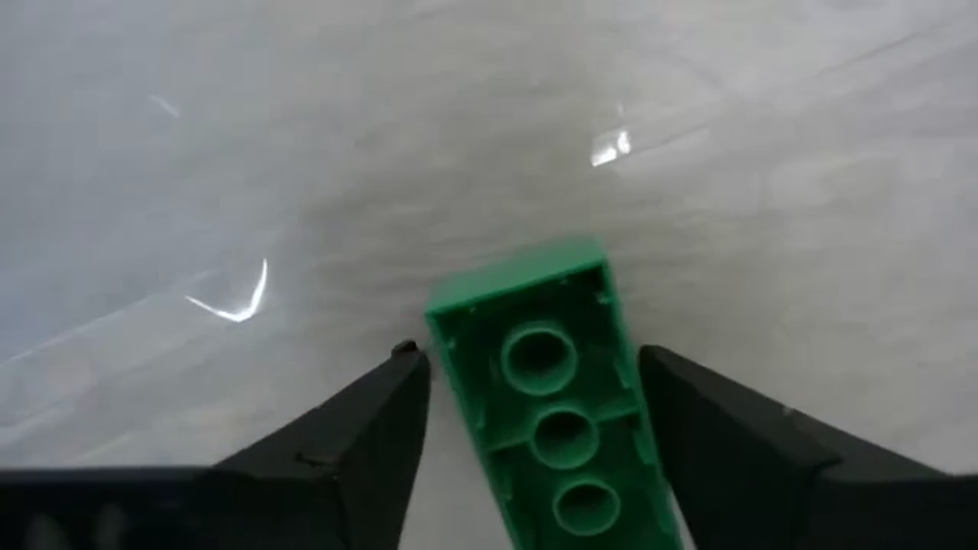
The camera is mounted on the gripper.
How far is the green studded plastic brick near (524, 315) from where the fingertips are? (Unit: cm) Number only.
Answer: 2.5
